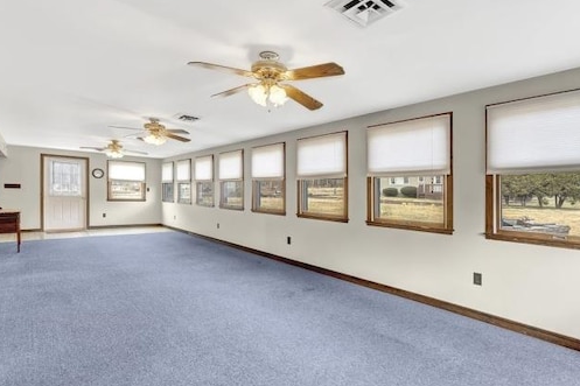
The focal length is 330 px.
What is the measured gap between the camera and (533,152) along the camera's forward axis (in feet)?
9.83

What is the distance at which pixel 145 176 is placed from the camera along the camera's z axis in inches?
436

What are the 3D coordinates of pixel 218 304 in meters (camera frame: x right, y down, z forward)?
(-0.79, 1.25, 3.71)

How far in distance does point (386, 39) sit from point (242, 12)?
1.05m

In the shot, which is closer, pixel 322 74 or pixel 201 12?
pixel 201 12

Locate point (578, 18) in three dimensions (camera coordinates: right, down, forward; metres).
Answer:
(1.81, -1.09, 2.06)

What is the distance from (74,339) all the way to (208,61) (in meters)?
2.60

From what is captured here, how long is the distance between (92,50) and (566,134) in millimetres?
4025

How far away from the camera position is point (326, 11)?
2079mm

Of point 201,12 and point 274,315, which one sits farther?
point 274,315

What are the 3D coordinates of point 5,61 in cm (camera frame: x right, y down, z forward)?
(-251, -116, 310)

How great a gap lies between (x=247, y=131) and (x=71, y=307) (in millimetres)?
3738

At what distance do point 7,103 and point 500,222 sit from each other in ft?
20.3

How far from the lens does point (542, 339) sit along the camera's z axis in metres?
2.85

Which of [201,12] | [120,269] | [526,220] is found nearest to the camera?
[201,12]

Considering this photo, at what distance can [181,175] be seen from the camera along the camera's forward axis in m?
10.0

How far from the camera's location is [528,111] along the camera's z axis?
305 cm

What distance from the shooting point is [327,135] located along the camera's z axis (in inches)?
205

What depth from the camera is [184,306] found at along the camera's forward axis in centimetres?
366

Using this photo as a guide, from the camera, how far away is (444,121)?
12.2ft

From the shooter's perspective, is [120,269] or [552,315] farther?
[120,269]

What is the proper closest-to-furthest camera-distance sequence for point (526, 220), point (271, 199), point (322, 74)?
point (322, 74) → point (526, 220) → point (271, 199)

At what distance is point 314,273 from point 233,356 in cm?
278
